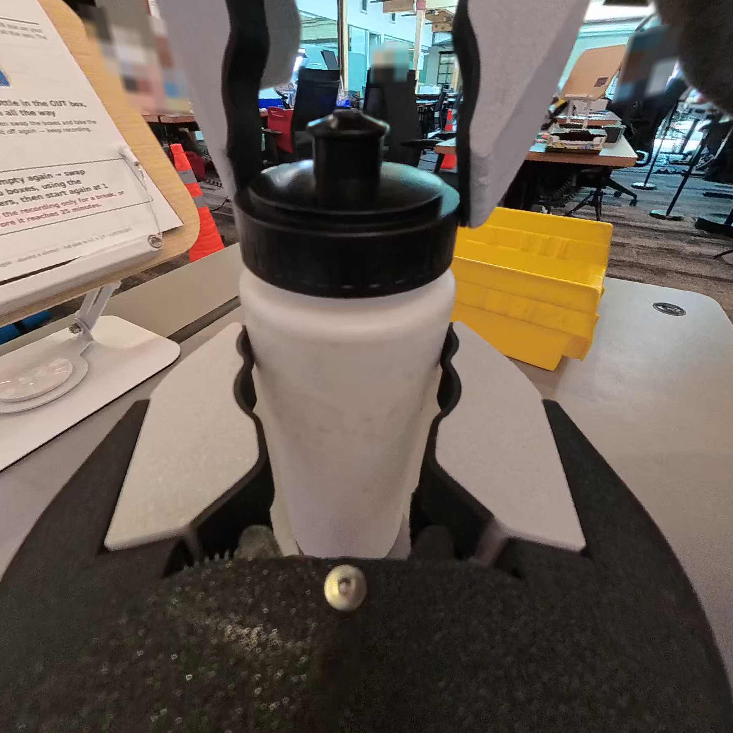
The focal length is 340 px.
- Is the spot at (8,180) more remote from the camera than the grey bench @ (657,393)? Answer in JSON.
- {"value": false}
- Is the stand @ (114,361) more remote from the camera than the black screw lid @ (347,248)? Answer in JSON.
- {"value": true}
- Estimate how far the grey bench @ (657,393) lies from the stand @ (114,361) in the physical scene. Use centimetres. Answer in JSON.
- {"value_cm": 54.8}
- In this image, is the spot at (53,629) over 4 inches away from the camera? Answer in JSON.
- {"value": false}
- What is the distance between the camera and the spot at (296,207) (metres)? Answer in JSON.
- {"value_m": 0.075}
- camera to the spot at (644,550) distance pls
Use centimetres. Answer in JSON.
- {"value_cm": 6.1}
